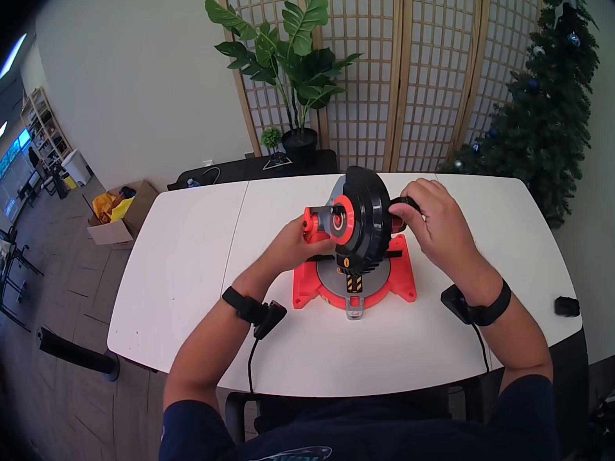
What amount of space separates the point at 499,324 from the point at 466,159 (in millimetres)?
1134

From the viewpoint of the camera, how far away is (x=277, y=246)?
390 millimetres

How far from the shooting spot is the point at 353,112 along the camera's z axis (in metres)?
1.128

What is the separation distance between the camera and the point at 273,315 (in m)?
0.382

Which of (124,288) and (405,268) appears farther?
(124,288)

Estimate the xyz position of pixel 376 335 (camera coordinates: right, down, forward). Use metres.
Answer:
(0.134, 0.211, 0.433)

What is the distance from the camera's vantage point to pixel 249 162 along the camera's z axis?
1385mm

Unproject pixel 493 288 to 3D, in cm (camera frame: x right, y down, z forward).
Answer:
(22.0, 6.9, 21.6)

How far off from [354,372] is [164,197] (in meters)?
0.817

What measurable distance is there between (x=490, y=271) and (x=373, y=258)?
0.152 metres

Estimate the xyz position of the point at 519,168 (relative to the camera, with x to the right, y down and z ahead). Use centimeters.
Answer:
(82.8, -25.6, 64.9)

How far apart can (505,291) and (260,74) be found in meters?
1.002

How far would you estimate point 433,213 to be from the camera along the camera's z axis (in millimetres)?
234

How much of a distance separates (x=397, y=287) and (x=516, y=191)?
0.578m

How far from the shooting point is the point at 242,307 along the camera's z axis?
33.7cm

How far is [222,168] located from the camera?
1398 mm

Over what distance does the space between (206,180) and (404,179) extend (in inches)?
49.02

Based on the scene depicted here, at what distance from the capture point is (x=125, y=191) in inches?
63.56

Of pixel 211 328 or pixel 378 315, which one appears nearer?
pixel 211 328

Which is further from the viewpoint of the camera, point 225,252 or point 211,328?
point 225,252

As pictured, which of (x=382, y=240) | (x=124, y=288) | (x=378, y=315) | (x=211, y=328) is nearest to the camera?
(x=382, y=240)

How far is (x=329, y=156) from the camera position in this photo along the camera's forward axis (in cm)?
131.5

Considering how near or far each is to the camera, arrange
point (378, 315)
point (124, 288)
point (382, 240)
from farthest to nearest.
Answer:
point (124, 288) → point (378, 315) → point (382, 240)
